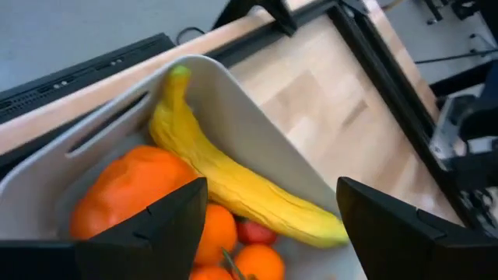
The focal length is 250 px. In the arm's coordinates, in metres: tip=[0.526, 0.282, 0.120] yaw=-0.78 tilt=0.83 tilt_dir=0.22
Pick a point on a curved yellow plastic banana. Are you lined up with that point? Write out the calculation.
Curved yellow plastic banana: at (251, 197)
Where the gripper would land if it went straight down: (187, 206)
Offset right in the picture ≈ 0.035 m
Offset up in the picture ≈ 0.005 m
Picture right, in the arm's axes = (cos(yaw), sin(yaw)) = (cos(-0.78), sin(-0.78)) = (0.711, -0.703)
Picture up, in the arm's axes = (-sin(yaw), cos(yaw)) = (0.703, 0.711)
Move = offset right × picture right + offset up × picture up = 0.035 × (0.711, -0.703) + 0.005 × (0.703, 0.711) = (0.028, -0.021) m
Target = tip + move = (0.526, 0.282) + (0.028, -0.021) = (0.554, 0.261) m
Distance to move = √(0.028² + (-0.021)²) = 0.035 m
Lined up (within 0.02 m)? 0.035 ≥ 0.02, so no
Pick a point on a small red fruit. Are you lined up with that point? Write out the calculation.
Small red fruit: at (254, 233)
Where the gripper would land if it went straight down: (187, 206)
Offset right in the picture ≈ 0.050 m
Offset up in the picture ≈ -0.022 m
Picture right, in the arm's axes = (cos(yaw), sin(yaw)) = (cos(-0.78), sin(-0.78)) = (0.711, -0.703)
Picture up, in the arm's axes = (-sin(yaw), cos(yaw)) = (0.703, 0.711)
Move = offset right × picture right + offset up × picture up = 0.050 × (0.711, -0.703) + (-0.022) × (0.703, 0.711) = (0.020, -0.051) m
Target = tip + move = (0.526, 0.282) + (0.020, -0.051) = (0.546, 0.231) m
Distance to move = √(0.020² + (-0.051)²) = 0.055 m
Lined up (within 0.02 m)? 0.055 ≥ 0.02, so no
